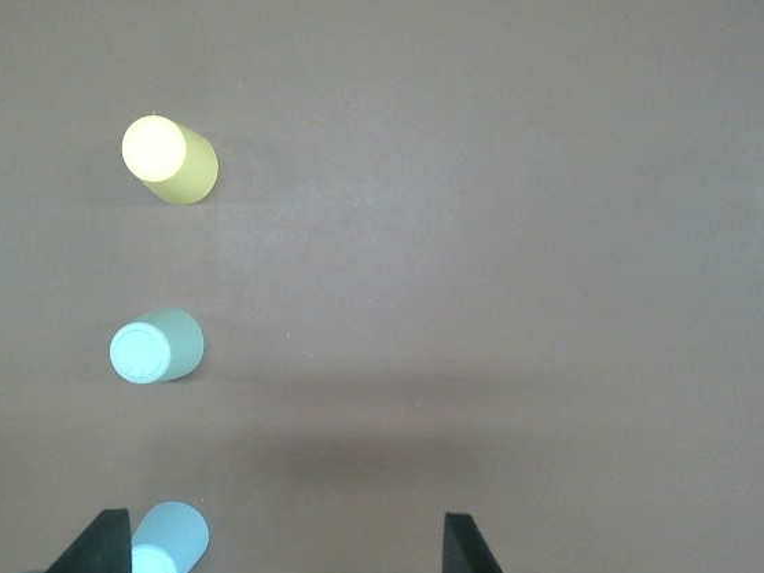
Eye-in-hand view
The light blue cup at (x=161, y=346) has a width of 6.3 cm.
The distance between the lens and the light blue cup at (x=161, y=346) is 47.4 cm.
